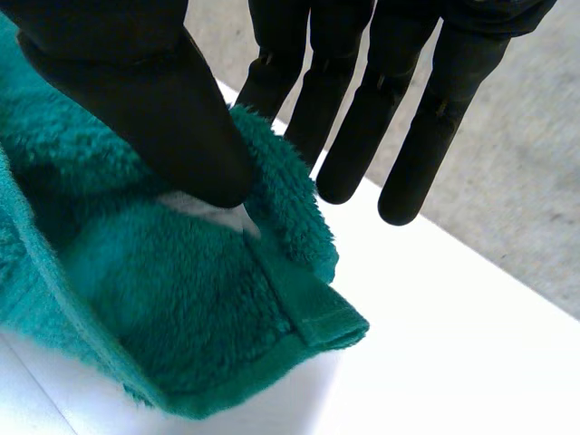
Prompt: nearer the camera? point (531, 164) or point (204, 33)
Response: point (531, 164)

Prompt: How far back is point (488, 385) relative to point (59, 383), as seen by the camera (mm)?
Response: 121 millimeters

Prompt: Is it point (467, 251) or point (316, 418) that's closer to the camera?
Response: point (316, 418)

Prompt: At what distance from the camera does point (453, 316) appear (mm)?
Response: 424 millimeters

